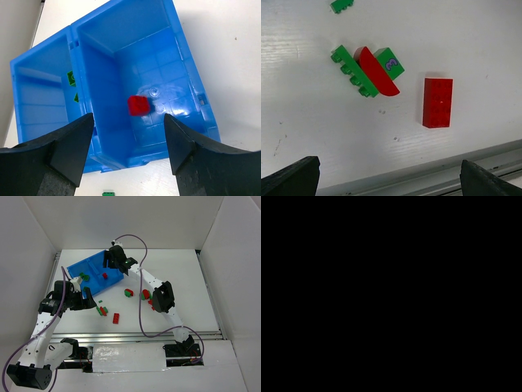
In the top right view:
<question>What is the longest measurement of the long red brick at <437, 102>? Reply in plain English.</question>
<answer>close to 6.3 centimeters</answer>
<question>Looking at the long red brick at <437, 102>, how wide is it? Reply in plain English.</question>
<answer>Maybe 3.6 centimeters.</answer>
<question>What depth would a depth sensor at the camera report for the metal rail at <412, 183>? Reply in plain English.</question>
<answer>Roughly 37.9 centimeters.</answer>
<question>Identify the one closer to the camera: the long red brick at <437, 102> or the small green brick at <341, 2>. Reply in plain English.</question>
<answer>The small green brick, it seems.</answer>
